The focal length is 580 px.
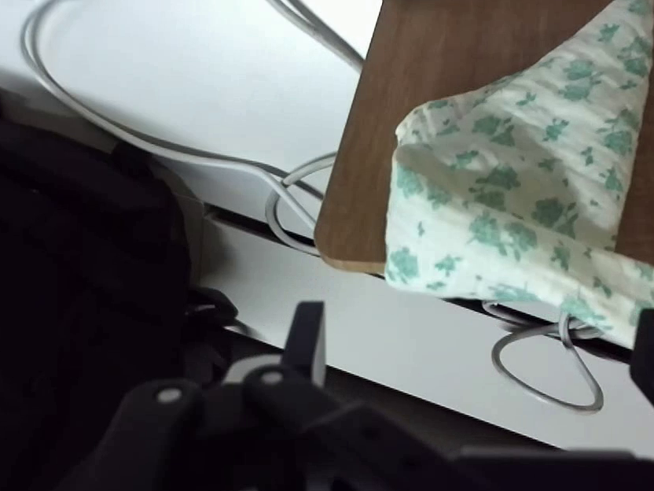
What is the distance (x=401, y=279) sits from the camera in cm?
26.4

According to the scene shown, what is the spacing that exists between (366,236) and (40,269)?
0.39 metres

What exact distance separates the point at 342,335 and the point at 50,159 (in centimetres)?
34.8

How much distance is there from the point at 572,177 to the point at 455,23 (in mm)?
164

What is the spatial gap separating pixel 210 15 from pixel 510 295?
381 mm

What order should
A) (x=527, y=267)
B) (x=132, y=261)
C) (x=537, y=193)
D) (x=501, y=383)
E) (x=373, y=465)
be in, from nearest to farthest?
(x=373, y=465) < (x=527, y=267) < (x=537, y=193) < (x=132, y=261) < (x=501, y=383)

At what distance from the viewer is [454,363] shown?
2.095 ft

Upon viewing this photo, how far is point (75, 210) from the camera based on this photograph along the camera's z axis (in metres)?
0.58

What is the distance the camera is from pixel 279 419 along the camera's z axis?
104 mm

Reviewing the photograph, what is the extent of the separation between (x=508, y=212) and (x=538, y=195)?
18mm

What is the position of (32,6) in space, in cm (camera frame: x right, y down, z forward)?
(-26.1, -21.3, 54.5)

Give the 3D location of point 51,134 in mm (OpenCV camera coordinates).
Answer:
(-267, -108, 591)

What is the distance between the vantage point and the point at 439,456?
8.5 centimetres

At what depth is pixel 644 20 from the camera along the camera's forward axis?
0.29 metres

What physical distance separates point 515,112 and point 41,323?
450mm

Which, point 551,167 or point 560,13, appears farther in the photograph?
point 560,13

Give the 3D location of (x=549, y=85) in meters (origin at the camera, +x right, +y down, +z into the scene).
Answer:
(0.109, -0.079, 0.278)

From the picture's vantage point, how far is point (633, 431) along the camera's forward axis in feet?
2.01

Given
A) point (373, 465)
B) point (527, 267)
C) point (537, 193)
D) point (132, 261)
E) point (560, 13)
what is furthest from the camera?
point (132, 261)

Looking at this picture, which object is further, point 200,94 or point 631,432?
point 631,432

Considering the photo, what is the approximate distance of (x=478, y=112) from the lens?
0.941 ft

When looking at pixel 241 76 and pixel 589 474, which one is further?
pixel 241 76

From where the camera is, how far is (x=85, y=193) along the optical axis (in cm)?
57.5
